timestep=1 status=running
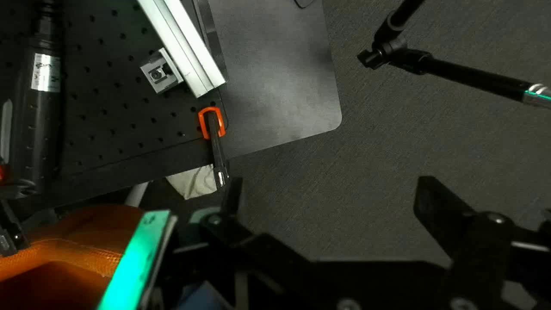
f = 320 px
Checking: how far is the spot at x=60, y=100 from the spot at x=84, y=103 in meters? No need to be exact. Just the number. 0.02
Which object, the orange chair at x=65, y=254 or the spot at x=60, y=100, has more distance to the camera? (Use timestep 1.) orange chair at x=65, y=254
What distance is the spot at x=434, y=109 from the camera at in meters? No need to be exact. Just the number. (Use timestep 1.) 1.27
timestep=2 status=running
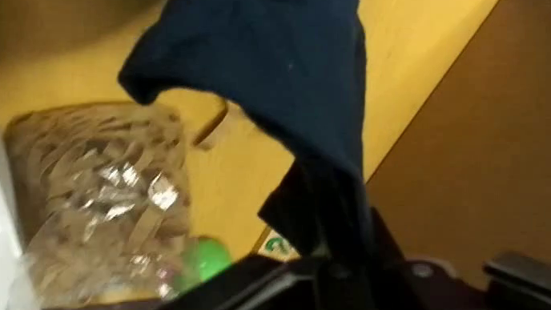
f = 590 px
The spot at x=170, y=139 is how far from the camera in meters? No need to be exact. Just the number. 0.51
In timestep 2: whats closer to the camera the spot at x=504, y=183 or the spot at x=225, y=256 spot at x=504, y=183
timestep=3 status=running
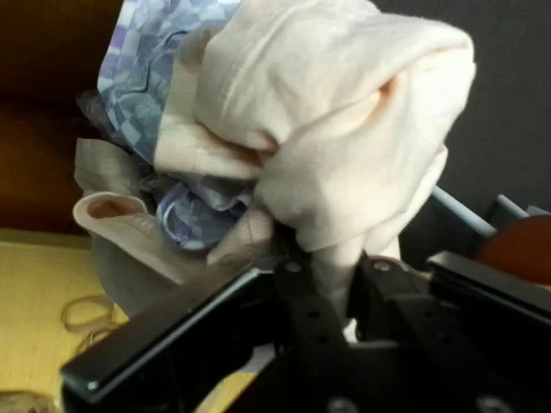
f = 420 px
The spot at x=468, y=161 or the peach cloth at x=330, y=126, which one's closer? peach cloth at x=330, y=126
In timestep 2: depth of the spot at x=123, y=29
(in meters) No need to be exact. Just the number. 0.51
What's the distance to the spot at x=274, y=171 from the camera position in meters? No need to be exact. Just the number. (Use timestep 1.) 1.26
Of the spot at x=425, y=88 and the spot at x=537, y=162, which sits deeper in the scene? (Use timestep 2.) spot at x=425, y=88
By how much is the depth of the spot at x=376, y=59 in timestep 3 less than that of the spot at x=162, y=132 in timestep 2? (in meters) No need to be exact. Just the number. 0.38
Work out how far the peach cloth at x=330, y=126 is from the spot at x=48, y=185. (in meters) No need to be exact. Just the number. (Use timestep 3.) 0.61
